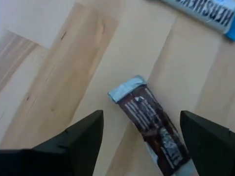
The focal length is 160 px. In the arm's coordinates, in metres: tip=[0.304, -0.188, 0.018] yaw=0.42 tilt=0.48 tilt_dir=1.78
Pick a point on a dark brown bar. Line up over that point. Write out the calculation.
Dark brown bar: at (154, 132)
Going straight down, the gripper lands at: (140, 116)
Gap right in the image ≈ 0.010 m
Gap up in the image ≈ -0.011 m
Image right, in the arm's axes = (cos(yaw), sin(yaw)) = (cos(0.42), sin(0.42)) = (0.913, 0.408)
Image up, in the arm's axes = (-sin(yaw), cos(yaw)) = (-0.408, 0.913)
Move = gap right × image right + gap up × image up = 0.010 × (0.913, 0.408) + (-0.011) × (-0.408, 0.913) = (0.014, -0.006) m
New position = tip + move = (0.304, -0.188) + (0.014, -0.006) = (0.318, -0.194) m
Length of the move = √(0.014² + (-0.006)²) = 0.015 m
Lined up before the move (within 0.02 m)? 0.015 < 0.02, so yes
